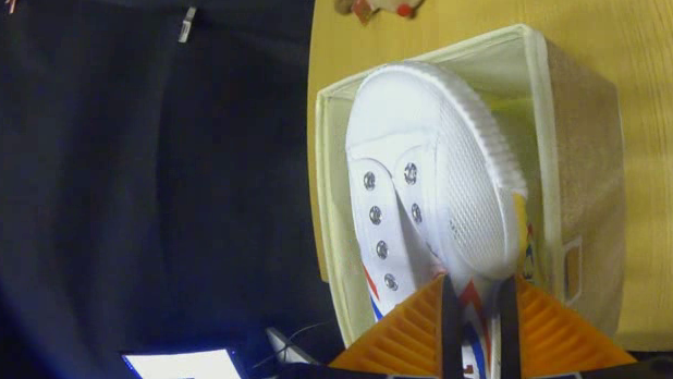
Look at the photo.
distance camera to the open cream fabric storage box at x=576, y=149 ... 15.0 cm
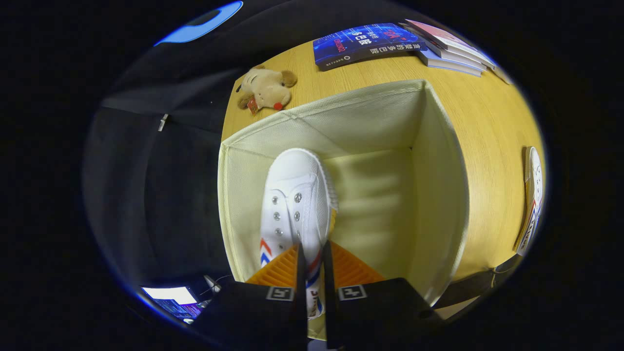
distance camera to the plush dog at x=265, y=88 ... 29.9 cm
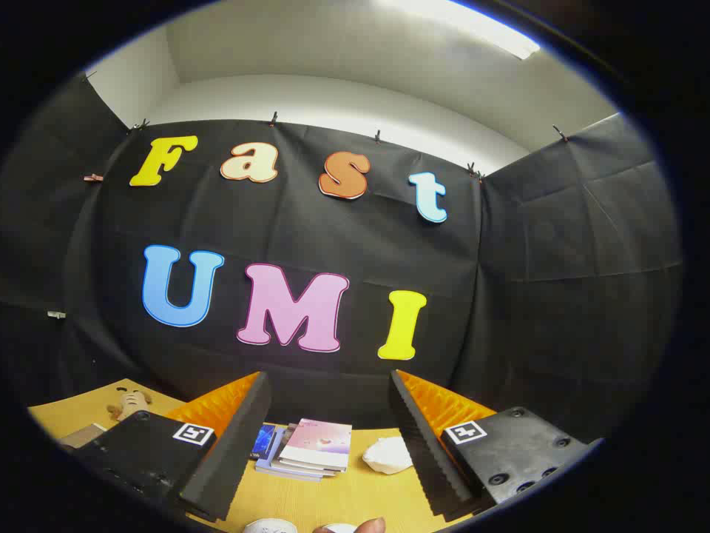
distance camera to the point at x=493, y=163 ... 139.6 cm
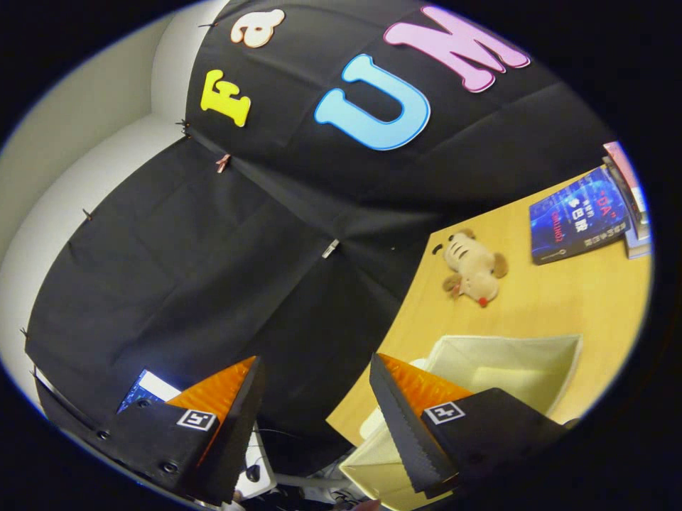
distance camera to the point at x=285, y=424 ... 71.2 cm
